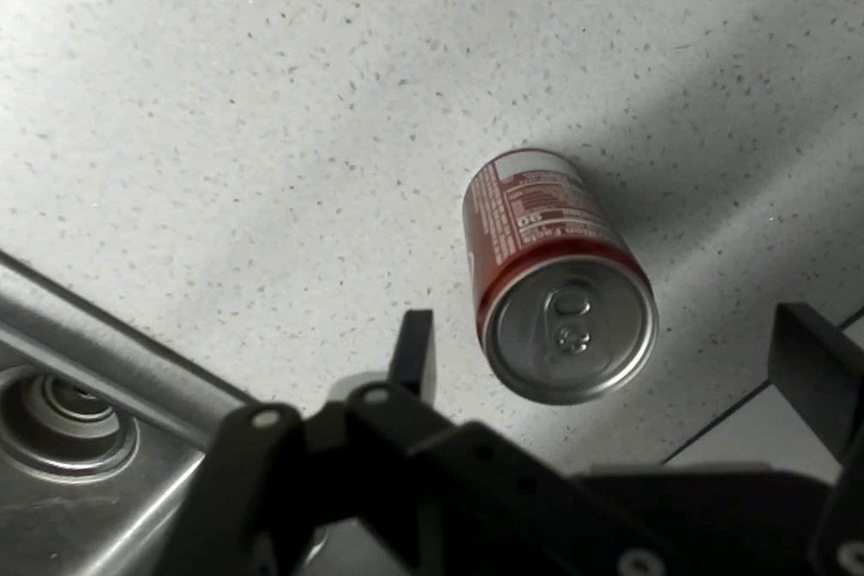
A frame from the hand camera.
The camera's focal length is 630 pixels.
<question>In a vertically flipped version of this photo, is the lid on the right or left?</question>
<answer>Right.</answer>
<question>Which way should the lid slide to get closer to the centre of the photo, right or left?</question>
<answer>Left.</answer>
